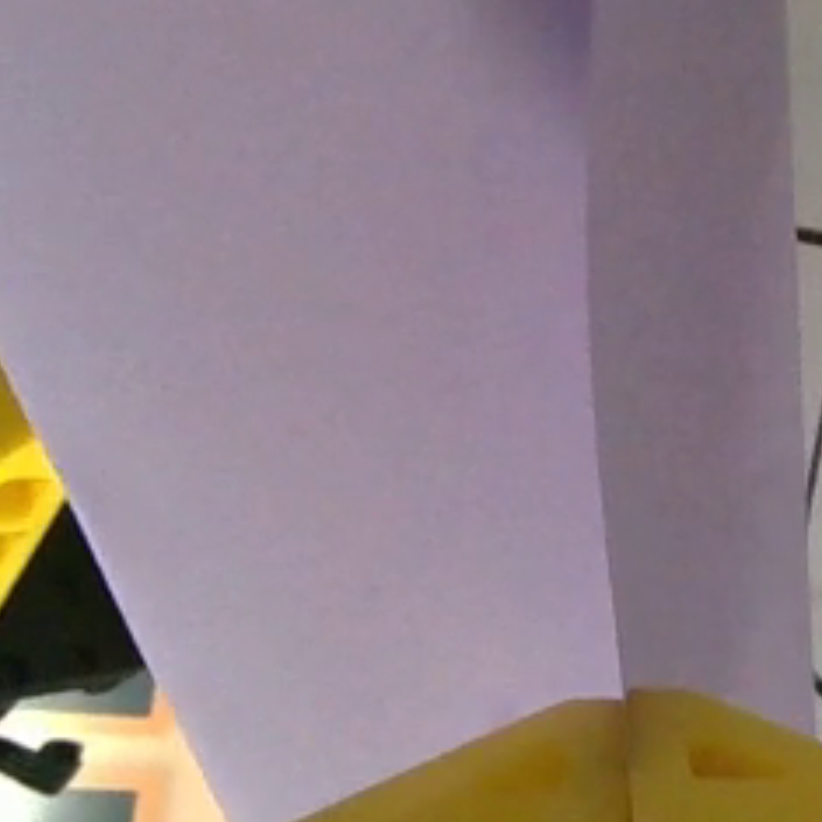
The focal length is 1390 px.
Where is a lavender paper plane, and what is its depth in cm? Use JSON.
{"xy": [358, 183], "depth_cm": 11.5}
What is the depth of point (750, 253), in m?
0.126
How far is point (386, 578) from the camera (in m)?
0.120
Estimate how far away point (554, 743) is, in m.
0.082
